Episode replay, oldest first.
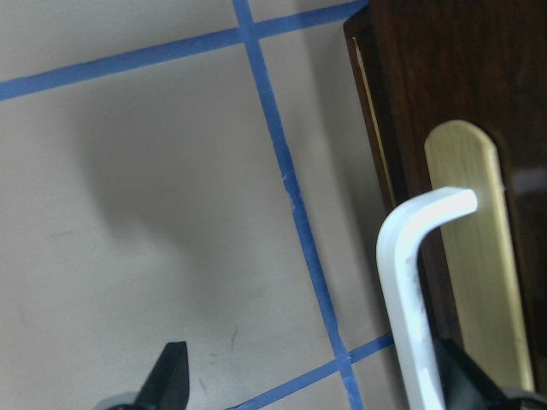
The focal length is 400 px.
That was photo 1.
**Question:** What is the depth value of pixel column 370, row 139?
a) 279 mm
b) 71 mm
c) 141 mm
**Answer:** a

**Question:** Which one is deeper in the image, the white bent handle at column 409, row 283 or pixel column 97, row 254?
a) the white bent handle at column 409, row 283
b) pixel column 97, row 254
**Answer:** b

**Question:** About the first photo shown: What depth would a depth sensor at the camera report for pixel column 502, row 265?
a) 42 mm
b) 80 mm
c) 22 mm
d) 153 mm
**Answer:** d

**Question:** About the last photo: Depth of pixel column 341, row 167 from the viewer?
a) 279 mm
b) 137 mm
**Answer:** a

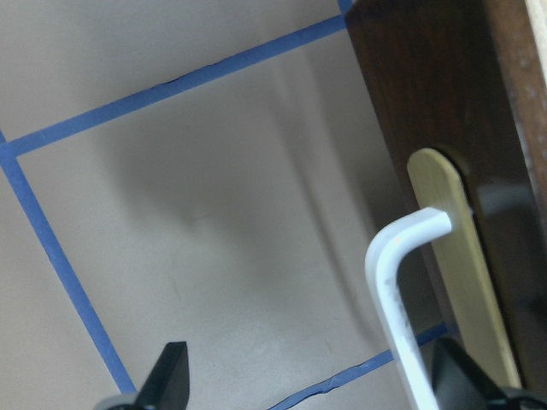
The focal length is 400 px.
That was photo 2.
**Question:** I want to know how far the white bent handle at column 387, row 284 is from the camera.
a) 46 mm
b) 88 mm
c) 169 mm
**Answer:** c

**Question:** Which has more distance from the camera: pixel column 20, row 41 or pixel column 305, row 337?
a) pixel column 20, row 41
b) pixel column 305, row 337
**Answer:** b

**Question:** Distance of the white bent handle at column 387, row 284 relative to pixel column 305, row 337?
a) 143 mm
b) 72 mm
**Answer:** a

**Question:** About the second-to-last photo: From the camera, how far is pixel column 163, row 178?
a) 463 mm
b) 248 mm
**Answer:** b

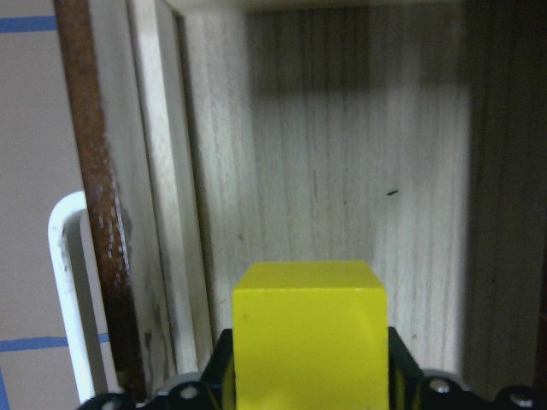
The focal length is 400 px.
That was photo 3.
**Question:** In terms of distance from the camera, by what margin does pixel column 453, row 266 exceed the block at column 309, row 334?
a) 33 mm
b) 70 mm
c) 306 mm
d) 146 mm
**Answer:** b

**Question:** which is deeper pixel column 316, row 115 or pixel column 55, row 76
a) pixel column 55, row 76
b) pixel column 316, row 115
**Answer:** a

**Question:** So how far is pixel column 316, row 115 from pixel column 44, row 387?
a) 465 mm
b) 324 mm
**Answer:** b

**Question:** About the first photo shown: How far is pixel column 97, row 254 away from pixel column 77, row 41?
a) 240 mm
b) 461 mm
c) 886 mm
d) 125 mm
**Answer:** d

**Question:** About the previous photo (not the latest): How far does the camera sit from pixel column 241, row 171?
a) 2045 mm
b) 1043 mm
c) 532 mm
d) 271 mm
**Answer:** d

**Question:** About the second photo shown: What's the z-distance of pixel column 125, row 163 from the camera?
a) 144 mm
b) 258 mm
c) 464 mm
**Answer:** b

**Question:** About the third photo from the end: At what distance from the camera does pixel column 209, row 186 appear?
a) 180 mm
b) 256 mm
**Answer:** b

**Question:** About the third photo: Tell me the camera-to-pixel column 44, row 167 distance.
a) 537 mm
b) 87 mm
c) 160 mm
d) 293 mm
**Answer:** d

